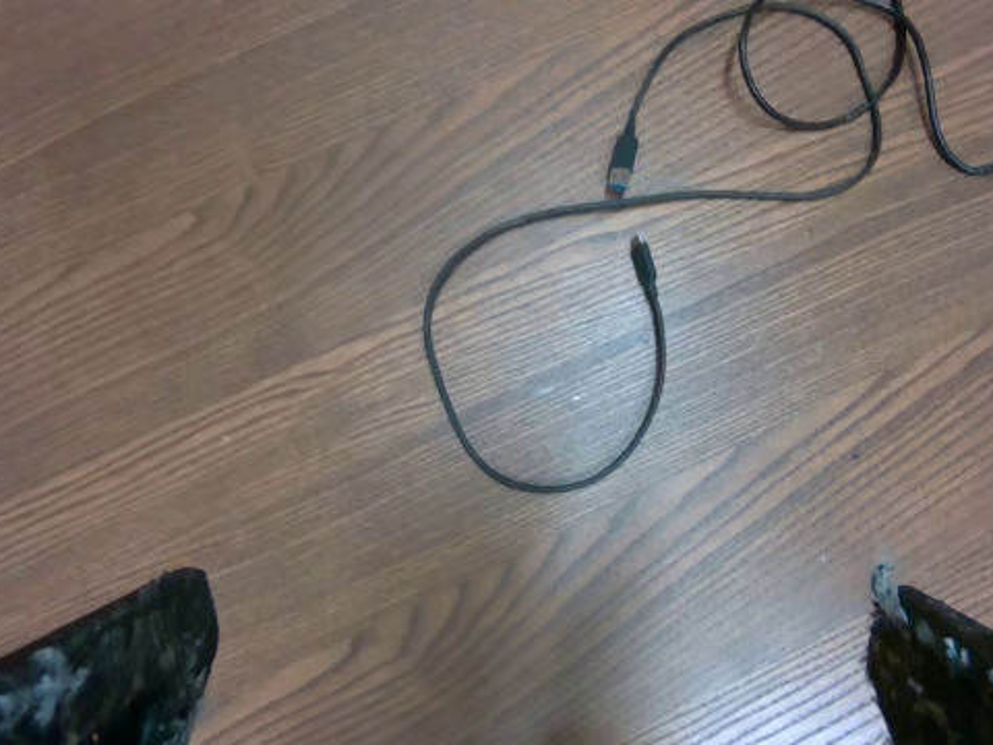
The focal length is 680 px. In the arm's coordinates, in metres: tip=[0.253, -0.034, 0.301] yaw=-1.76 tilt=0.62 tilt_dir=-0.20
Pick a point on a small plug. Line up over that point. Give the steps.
Small plug: pixel (625, 143)
Spot straight below the gripper: (545, 516)
Gap right in the picture ≈ 0.051 m
Gap up in the picture ≈ 0.235 m
Picture right, in the arm's axes = (cos(yaw), sin(yaw)) = (cos(-1.76), sin(-1.76)) = (-0.188, -0.982)
Picture up, in the arm's axes = (-sin(yaw), cos(yaw)) = (0.982, -0.188)
Move = gap right × picture right + gap up × picture up = 0.051 × (-0.188, -0.982) + 0.235 × (0.982, -0.188) = (0.221, -0.094) m
Goal = tip + move = (0.253, -0.034) + (0.221, -0.094) = (0.474, -0.128) m
Length of the move = √(0.221² + (-0.094)²) = 0.240 m
Already lined up (within 0.02 m)? 0.240 ≥ 0.02, so no
